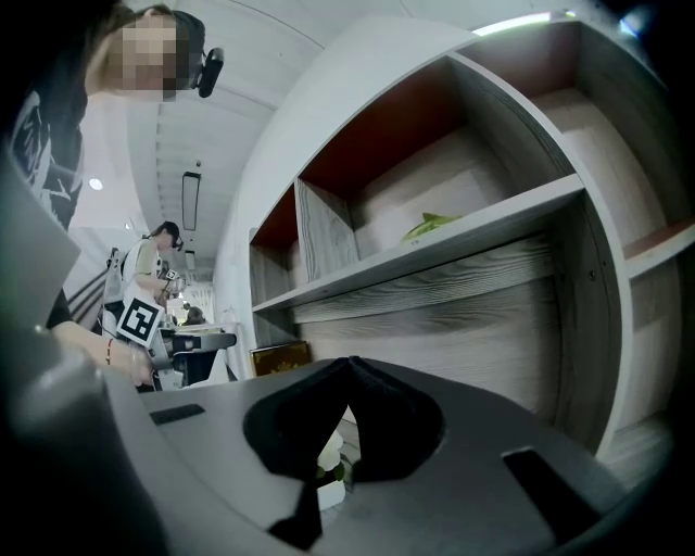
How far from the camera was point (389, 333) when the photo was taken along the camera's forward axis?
288 mm

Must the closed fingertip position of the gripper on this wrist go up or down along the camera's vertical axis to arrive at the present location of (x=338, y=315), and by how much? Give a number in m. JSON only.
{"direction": "down", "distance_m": 0.033}

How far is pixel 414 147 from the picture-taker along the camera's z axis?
0.237m

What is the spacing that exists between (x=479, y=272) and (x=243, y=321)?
1.316m

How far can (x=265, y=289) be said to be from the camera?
475mm

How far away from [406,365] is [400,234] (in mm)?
234

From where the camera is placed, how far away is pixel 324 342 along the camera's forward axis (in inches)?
16.30

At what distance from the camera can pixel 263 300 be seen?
461 millimetres

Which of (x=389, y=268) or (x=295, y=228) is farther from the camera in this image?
(x=295, y=228)

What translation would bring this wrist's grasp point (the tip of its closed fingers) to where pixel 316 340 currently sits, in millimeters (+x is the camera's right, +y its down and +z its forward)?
(-83, 124, 329)

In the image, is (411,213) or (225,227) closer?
(411,213)

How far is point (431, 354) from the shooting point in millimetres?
234

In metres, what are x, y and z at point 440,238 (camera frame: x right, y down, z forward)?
(0.071, -0.030, 0.116)

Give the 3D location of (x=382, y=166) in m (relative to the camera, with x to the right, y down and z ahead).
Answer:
(0.066, -0.214, 0.280)

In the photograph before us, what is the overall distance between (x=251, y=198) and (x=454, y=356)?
1.413 metres

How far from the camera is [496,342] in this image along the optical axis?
0.171 m

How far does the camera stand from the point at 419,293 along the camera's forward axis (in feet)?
0.783

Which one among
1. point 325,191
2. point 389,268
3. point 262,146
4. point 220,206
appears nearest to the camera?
point 389,268

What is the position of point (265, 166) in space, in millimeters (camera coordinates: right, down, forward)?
(-547, -725, 892)

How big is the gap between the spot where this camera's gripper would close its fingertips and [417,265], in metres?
0.142

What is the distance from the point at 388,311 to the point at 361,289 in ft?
0.216

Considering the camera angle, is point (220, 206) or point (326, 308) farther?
point (220, 206)

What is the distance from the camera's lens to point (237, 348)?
51.40 inches

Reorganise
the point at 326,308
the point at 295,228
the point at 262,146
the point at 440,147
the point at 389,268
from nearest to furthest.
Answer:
the point at 389,268
the point at 440,147
the point at 326,308
the point at 295,228
the point at 262,146

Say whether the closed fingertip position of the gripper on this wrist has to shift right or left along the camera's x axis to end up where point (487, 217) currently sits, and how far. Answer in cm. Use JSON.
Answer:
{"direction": "right", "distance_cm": 10.4}

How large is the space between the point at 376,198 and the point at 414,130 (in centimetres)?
14.3

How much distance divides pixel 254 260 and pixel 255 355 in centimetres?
28.3
